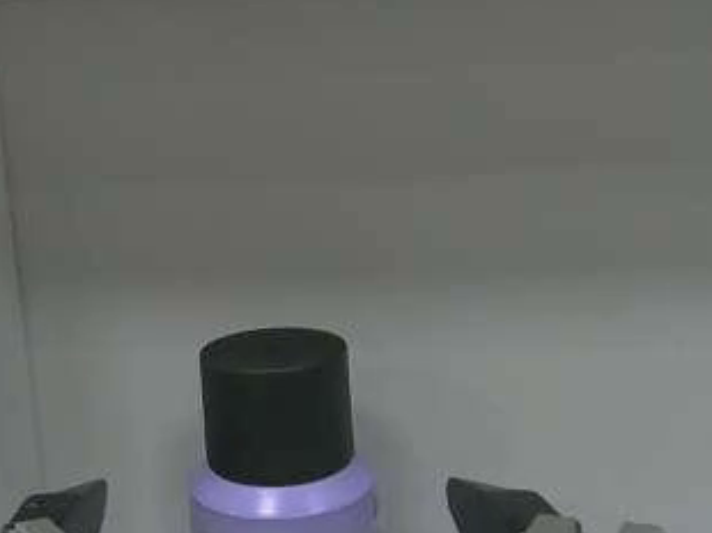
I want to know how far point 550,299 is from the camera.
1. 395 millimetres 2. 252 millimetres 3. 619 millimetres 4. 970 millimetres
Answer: 2.
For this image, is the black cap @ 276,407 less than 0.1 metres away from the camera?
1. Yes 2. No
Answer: 2.
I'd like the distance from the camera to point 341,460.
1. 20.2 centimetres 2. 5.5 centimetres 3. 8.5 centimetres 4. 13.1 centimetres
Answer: 1.
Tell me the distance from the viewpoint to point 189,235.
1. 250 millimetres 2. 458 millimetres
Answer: 1.
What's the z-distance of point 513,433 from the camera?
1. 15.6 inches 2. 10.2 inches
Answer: 2.
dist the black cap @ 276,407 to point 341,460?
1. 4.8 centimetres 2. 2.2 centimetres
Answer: 2.
